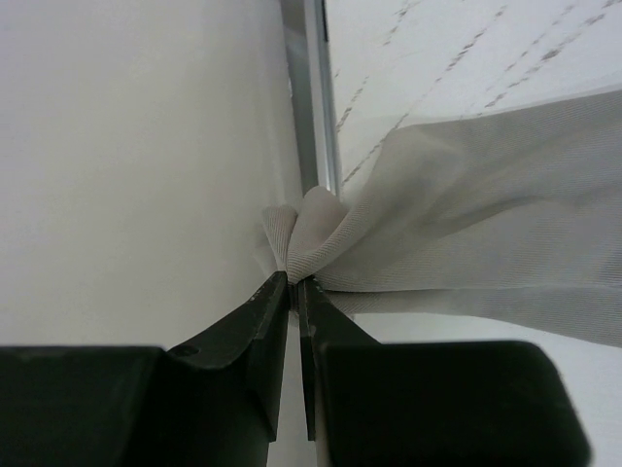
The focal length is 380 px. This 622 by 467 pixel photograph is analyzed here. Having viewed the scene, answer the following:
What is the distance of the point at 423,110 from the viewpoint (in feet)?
0.708

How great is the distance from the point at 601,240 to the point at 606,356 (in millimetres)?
55

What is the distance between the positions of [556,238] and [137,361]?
20.1 centimetres

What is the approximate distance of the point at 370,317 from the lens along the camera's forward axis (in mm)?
244

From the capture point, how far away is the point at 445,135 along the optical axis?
0.206m

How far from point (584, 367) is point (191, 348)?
195 millimetres

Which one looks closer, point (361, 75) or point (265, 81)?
point (361, 75)

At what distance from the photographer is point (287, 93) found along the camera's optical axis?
31.9 centimetres

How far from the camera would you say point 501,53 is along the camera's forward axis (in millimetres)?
190

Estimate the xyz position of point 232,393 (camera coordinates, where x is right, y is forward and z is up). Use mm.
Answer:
(-12, 65, -26)

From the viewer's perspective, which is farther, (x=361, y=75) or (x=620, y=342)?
(x=361, y=75)

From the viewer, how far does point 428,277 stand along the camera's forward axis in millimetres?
202

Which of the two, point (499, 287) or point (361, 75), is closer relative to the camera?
point (499, 287)

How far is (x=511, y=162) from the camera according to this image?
19.0 centimetres

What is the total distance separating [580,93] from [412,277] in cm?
11.6

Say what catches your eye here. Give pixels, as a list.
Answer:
- metal rail [313, 97]
- hem cloth [302, 229]

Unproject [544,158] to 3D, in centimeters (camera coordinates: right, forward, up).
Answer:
(11.7, 18.2, 3.9)

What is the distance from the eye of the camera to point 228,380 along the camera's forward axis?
0.203 ft
